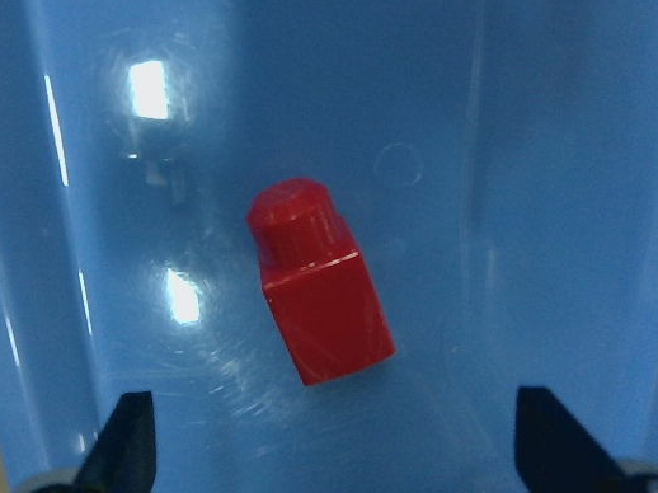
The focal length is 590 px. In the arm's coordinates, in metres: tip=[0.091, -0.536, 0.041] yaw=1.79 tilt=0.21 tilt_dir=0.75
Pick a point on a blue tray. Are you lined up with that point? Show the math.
Blue tray: pixel (127, 55)
Where the gripper would land: (320, 363)
Gap right in the image ≈ -0.053 m
Gap up in the image ≈ 0.091 m
Image right, in the arm's axes = (cos(yaw), sin(yaw)) = (cos(1.79), sin(1.79)) = (-0.217, 0.976)
Image up, in the arm's axes = (-sin(yaw), cos(yaw)) = (-0.976, -0.217)
Move = gap right × image right + gap up × image up = -0.053 × (-0.217, 0.976) + 0.091 × (-0.976, -0.217) = (-0.077, -0.071) m
Target = tip + move = (0.091, -0.536) + (-0.077, -0.071) = (0.014, -0.607) m
Length of the move = √((-0.077)² + (-0.071)²) = 0.105 m
Lined up (within 0.02 m)? 0.105 ≥ 0.02, so no
